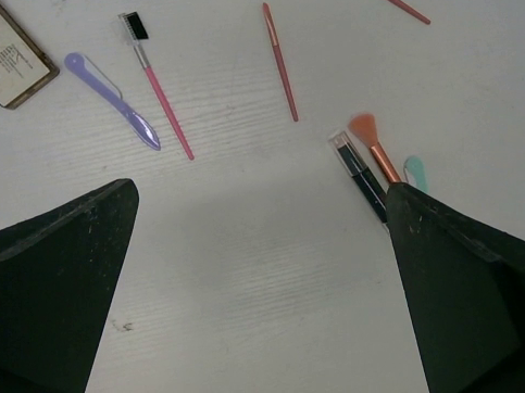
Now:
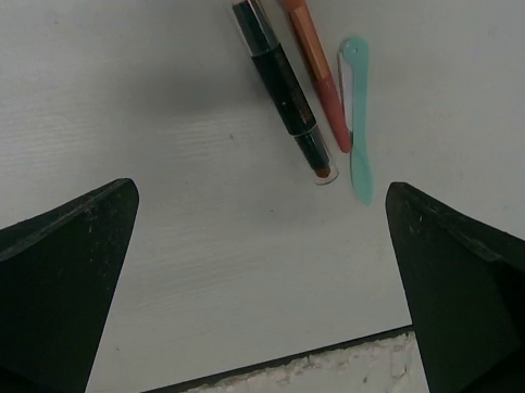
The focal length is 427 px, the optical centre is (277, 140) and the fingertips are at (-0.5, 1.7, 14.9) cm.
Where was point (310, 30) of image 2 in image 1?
[384, 157]
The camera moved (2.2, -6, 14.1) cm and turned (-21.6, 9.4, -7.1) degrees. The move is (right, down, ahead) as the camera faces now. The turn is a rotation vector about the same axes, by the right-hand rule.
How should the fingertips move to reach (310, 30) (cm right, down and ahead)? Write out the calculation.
In image 1: (384, 157)
Lens distortion: small
With the camera's turn undone = (384, 157) rotated by (21.6, -9.4, 7.1) degrees = (322, 2)
Disparity in y = 2 − 30 = -28 px
Pixels from centre = 2 − 140 = -138 px
Depth = (focal length × move down − pixels from centre × move ahead) / disparity = (427 × (-6) − (-138) × 14.1) / (-28) = (-2562 − (-1945.8)) / (-28) = -616.2 / (-28) = 22.0 cm
Right of the camera = (x − centre x) × depth / focal length = (310 − 277) × 22.0 / 427 = 1.7 cm
Down from the camera = (y − centre y) × depth / focal length = (30 − 140) × 22.0 / 427 = -5.7 cm
Offset = (right, down, depth) − fingertips = (1.7, -5.7, 22.0) − (-0.5, 1.7, 14.9) = (2.2, -7.4, 7.1) cm
Between the fingers? no
